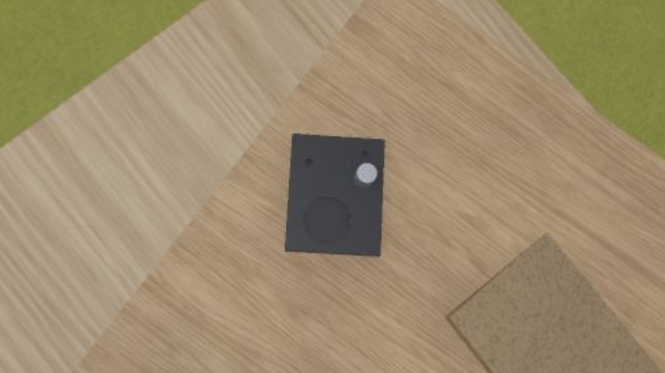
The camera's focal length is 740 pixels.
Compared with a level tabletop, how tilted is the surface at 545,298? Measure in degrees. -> 10°.
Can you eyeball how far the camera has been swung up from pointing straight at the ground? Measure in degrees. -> 10°.
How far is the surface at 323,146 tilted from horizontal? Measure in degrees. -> 0°.
